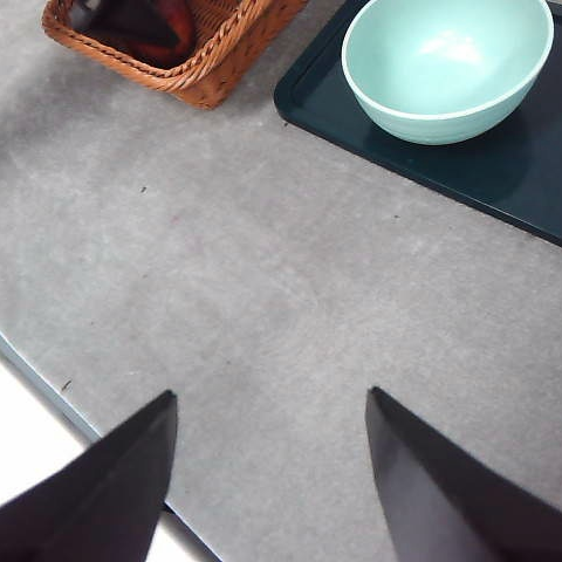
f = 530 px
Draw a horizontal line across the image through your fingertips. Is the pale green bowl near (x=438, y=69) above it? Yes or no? Yes.
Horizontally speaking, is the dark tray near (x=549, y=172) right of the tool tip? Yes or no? Yes.
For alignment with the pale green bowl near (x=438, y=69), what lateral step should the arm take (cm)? 11.8 centimeters to the right.
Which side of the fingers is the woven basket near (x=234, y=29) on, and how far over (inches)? 1.0 inches to the left.
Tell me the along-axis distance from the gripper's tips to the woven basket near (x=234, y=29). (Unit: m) About 0.303 meters.
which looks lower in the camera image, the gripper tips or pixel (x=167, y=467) Pixel (x=167, y=467).
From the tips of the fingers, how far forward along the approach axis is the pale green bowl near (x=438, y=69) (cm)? About 29.6 centimeters.
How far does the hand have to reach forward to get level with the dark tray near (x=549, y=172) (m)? About 0.218 meters.
